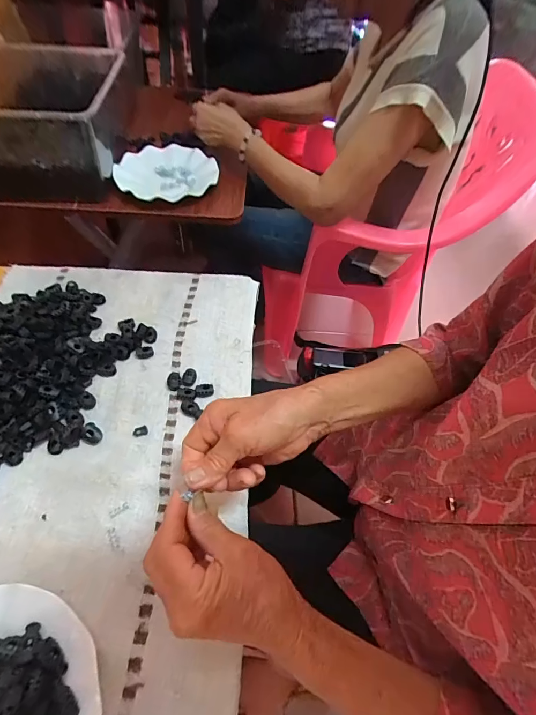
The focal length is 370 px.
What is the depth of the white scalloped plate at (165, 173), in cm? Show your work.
Edge pixels: (112, 173), (219, 173)
Real span: about 19.7 cm
Span in pixels = 219 - 112 = 107 px
Depth = focal length * real span / span in pixels = 370 * 19.7 / 107 = 68.1 cm
